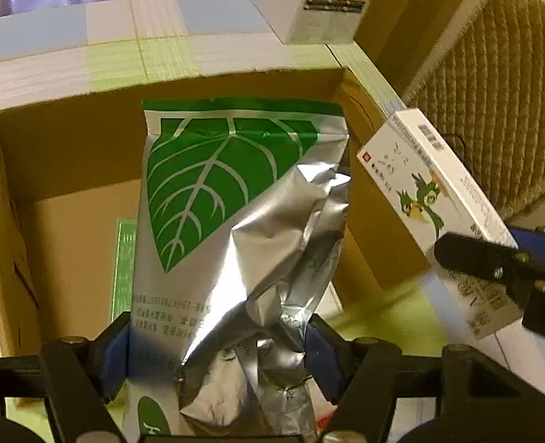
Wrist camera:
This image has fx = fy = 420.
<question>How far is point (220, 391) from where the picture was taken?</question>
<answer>~4.5 in</answer>
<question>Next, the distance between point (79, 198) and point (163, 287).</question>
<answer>~12.1 in</answer>
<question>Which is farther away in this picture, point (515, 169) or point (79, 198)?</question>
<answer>point (515, 169)</answer>
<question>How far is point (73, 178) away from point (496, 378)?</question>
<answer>~14.7 in</answer>
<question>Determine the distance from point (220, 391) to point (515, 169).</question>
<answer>~37.3 in</answer>
